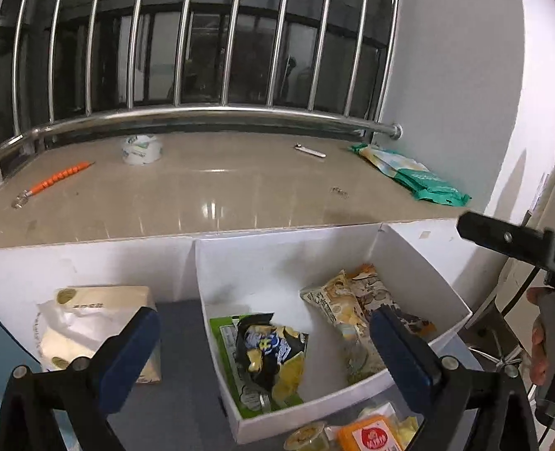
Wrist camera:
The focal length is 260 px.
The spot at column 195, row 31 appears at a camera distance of 52 cm.
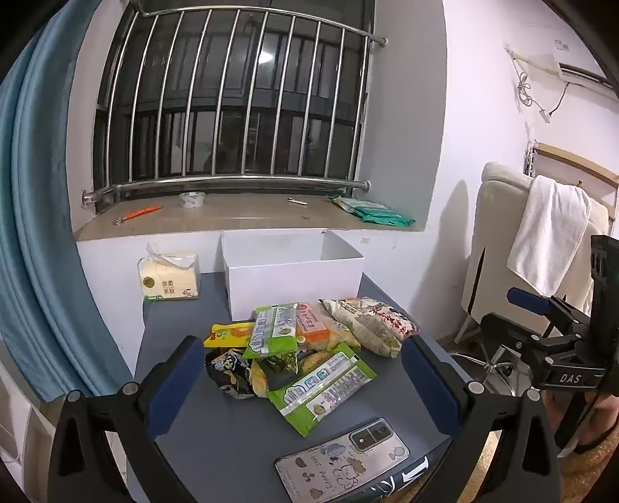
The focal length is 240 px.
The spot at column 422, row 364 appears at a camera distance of 8 cm.
